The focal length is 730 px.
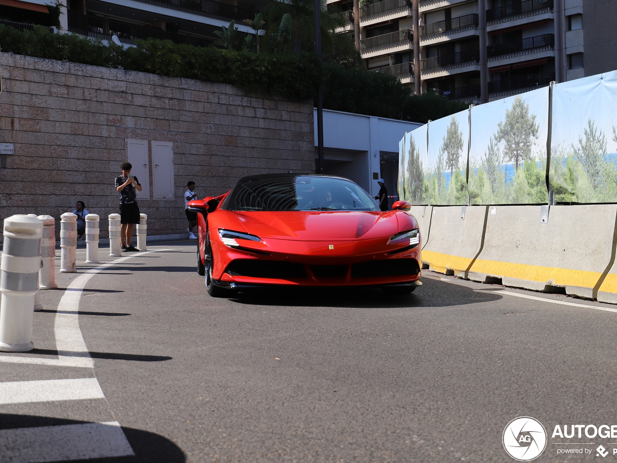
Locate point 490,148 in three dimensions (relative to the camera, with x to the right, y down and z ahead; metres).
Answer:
(2.68, -1.22, 10.76)

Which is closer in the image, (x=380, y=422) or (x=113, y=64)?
(x=380, y=422)

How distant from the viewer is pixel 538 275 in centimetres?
788

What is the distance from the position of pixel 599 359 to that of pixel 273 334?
2.20m

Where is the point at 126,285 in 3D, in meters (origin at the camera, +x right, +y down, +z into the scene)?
(-2.18, 0.65, 8.85)

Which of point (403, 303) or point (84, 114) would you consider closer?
point (403, 303)

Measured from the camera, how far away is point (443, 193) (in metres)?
12.8

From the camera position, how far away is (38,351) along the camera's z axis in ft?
15.3

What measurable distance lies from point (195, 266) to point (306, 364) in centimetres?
764

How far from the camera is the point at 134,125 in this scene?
25046 millimetres

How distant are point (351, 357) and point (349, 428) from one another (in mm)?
1405

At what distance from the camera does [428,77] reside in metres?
61.5

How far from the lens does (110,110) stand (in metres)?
24.4

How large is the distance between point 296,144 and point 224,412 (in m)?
27.5

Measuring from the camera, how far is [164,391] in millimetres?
3671

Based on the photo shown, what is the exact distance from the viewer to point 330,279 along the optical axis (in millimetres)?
6880

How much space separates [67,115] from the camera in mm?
23195

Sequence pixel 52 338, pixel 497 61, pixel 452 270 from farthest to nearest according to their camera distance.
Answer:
pixel 497 61
pixel 452 270
pixel 52 338

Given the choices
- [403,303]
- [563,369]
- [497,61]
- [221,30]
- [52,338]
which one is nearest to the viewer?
[563,369]

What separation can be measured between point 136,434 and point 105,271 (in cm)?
812

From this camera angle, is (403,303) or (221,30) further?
(221,30)

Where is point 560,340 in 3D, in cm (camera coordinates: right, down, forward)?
(172, 74, 498)

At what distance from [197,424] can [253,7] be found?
4436 centimetres
